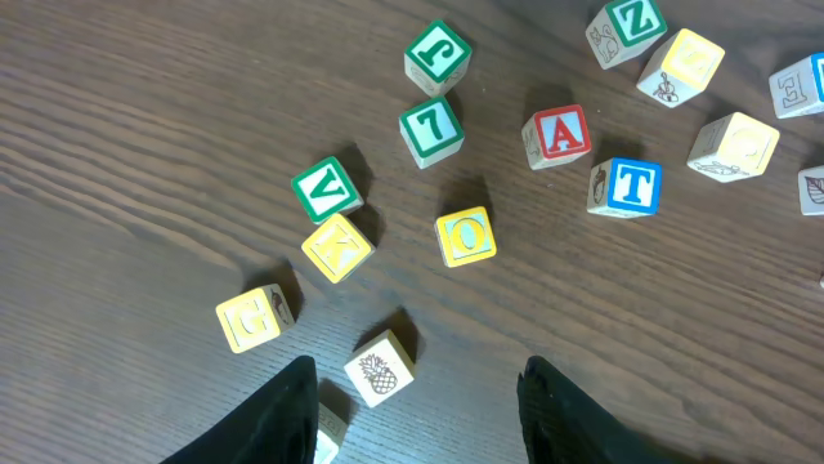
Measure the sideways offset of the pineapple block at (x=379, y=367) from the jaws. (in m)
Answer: 0.020m left
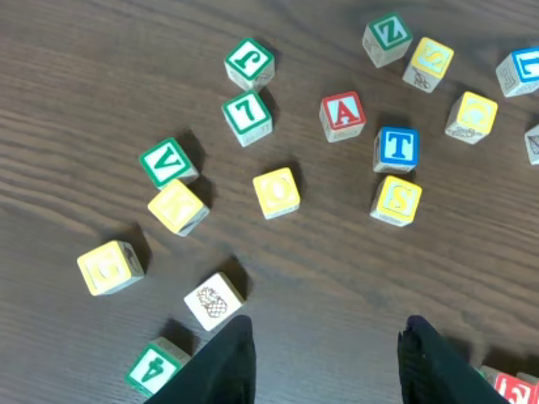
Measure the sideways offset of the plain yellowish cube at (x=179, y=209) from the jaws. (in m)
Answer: 0.106m left
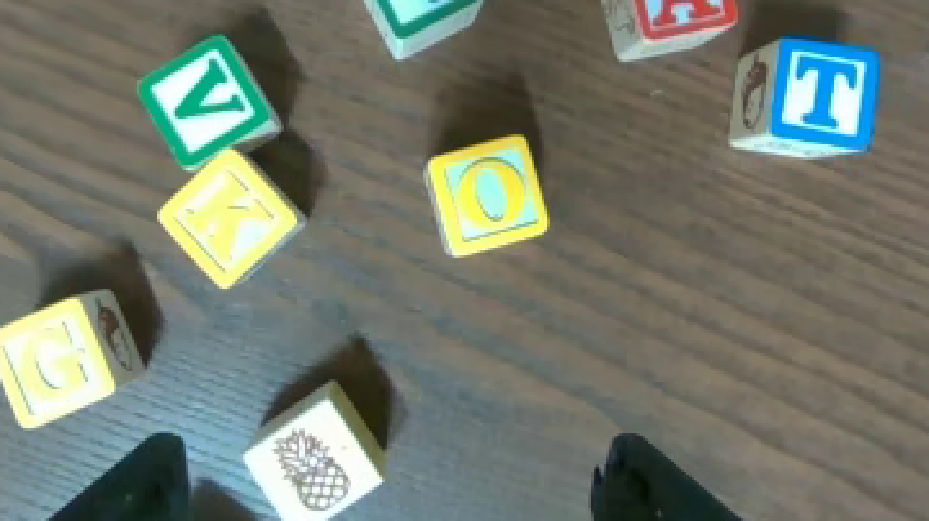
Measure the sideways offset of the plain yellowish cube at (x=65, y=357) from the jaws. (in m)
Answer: 0.091m left
